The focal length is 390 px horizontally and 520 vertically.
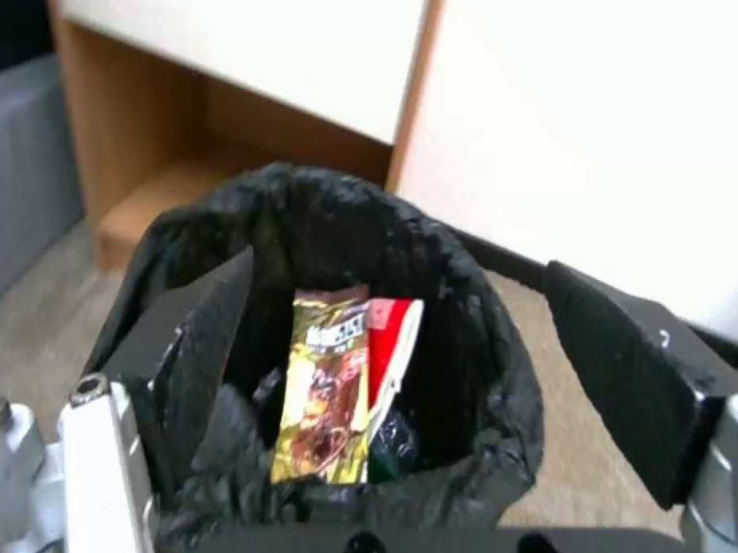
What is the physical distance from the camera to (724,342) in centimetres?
82.8

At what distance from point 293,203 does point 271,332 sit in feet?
0.35

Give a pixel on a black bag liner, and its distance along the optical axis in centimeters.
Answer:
(497, 338), 27.7 centimeters

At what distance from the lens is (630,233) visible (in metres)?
0.76

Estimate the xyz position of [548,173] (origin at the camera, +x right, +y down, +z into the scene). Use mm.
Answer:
(338, -146, 732)

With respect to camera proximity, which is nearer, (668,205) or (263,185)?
(263,185)

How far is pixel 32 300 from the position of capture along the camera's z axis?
505 mm

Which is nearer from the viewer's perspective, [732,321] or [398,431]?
[398,431]

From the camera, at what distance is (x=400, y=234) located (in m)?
0.35

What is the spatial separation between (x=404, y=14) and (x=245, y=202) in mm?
190

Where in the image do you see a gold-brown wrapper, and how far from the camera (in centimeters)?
(325, 393), 34.0 centimeters

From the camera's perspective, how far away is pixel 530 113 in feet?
2.27

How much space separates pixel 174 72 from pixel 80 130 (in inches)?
7.37

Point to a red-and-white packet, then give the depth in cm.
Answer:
(394, 338), 34.9 cm

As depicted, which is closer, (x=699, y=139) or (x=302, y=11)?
(x=302, y=11)

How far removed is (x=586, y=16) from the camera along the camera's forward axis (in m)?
0.61

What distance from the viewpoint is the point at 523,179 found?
74.4cm

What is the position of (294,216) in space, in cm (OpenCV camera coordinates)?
(-6.6, -4.0, 34.2)

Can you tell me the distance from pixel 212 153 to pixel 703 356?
727mm

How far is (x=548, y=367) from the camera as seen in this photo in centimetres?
71.5
